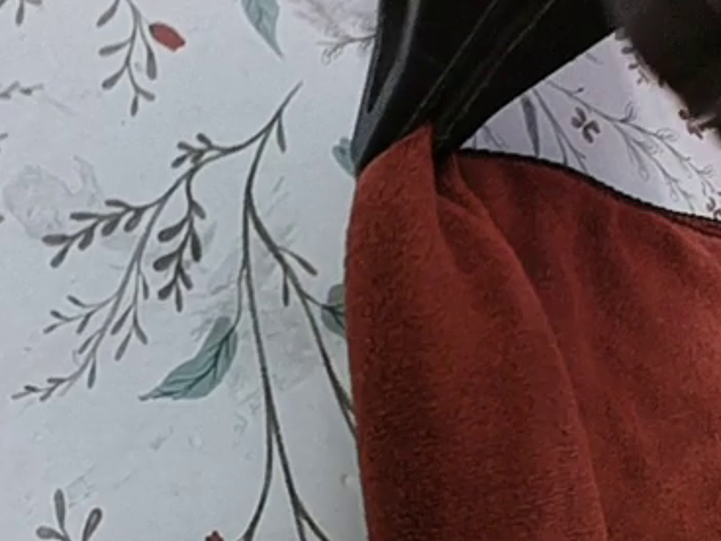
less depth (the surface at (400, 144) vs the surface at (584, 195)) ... the surface at (400, 144)
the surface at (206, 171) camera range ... 161 millimeters
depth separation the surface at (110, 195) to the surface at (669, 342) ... 44 millimeters
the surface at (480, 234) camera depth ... 156 millimeters
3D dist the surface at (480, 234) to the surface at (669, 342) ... 83 millimeters
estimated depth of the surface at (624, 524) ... 157 millimeters
